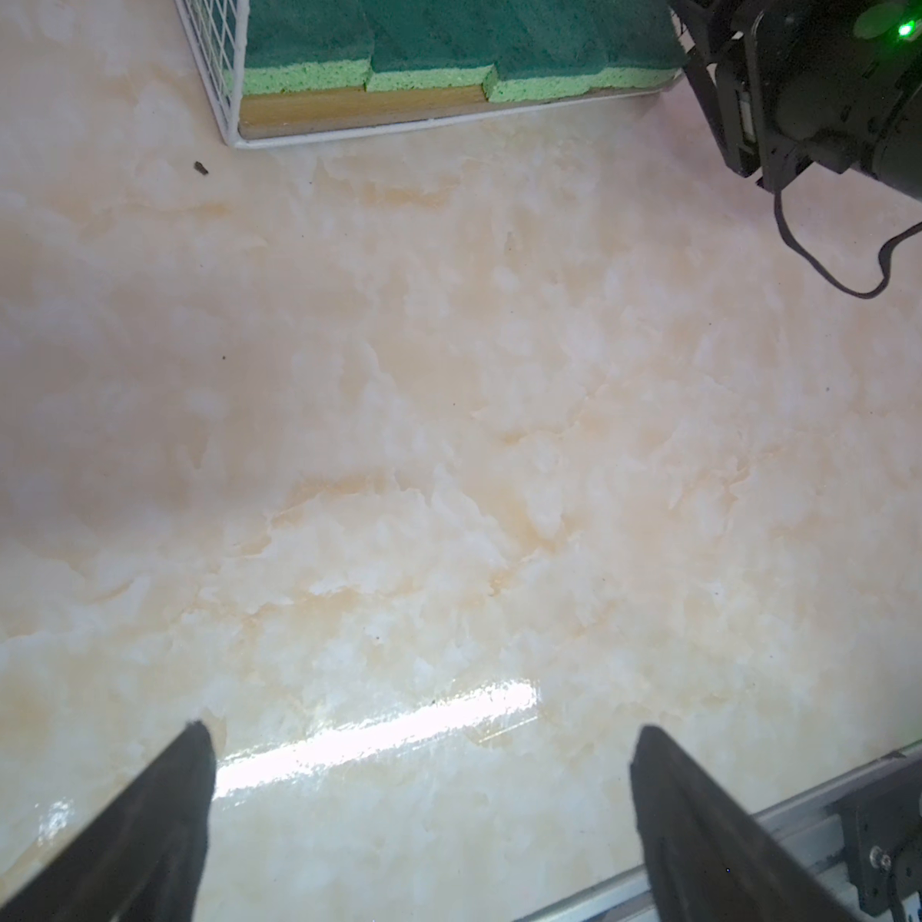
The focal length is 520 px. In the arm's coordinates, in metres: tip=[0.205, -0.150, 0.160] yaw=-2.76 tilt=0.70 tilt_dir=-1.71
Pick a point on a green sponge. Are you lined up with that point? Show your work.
Green sponge: pixel (307, 36)
Going straight down, the gripper lands at: (293, 619)
Error right in the picture ≈ -0.007 m, ignoring height (the point only appears right of the landing spot because of the viewpoint)
Error up in the picture ≈ 0.237 m
Picture right, in the arm's axes = (cos(yaw), sin(yaw)) = (cos(-2.76), sin(-2.76)) = (-0.928, -0.372)
Picture up, in the arm's axes = (-sin(yaw), cos(yaw)) = (0.372, -0.928)
Move = error right × picture right + error up × picture up = -0.007 × (-0.928, -0.372) + 0.237 × (0.372, -0.928) = (0.095, -0.217) m
New position = tip + move = (0.205, -0.150) + (0.095, -0.217) = (0.300, -0.367) m
Distance to move = √(0.095² + (-0.217)²) = 0.237 m
Lined up (within 0.02 m)? 0.237 ≥ 0.02, so no
